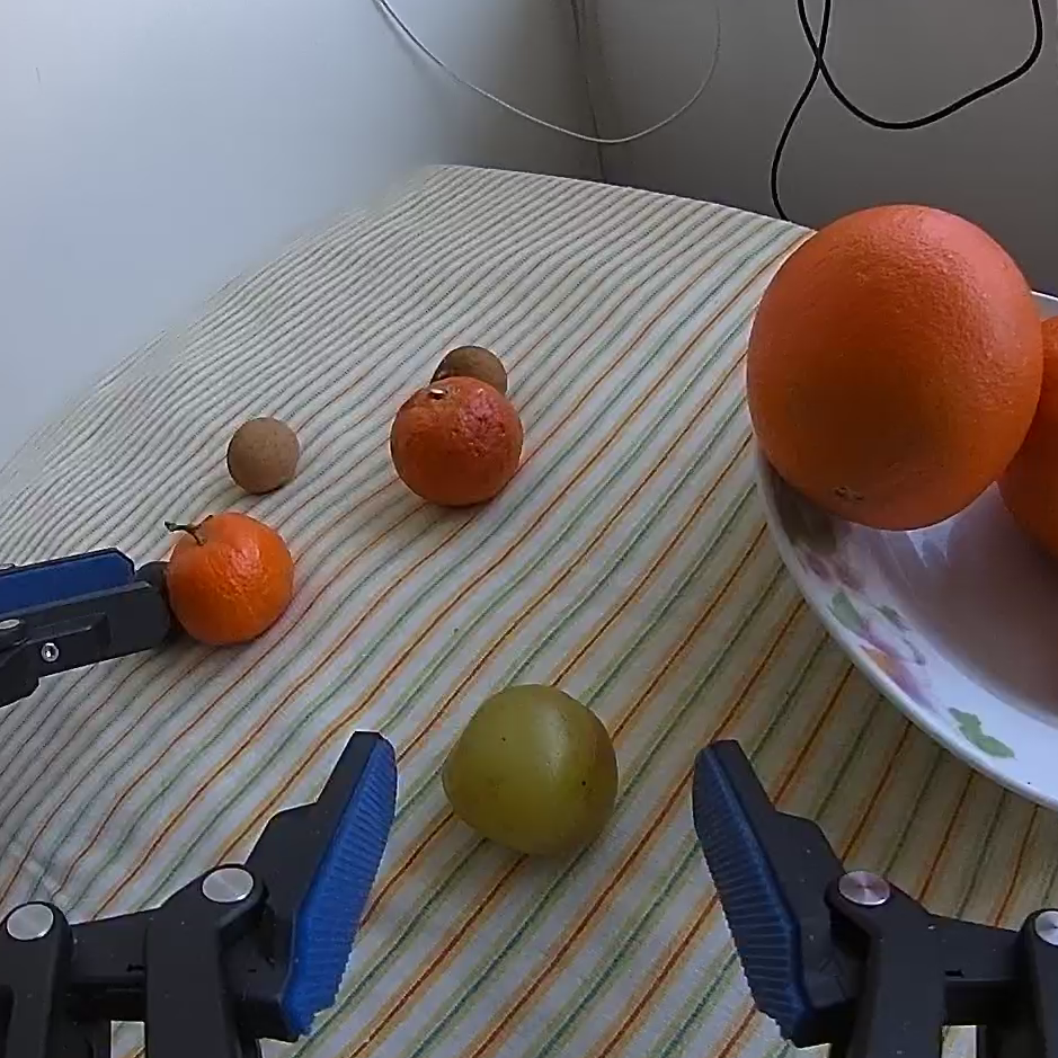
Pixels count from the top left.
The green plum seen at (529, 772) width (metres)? 0.03 m
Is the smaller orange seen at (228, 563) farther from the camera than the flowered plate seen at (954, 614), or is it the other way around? The smaller orange
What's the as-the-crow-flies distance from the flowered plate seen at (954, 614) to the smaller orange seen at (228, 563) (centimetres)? 18 cm
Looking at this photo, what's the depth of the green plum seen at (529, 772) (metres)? 0.12 m
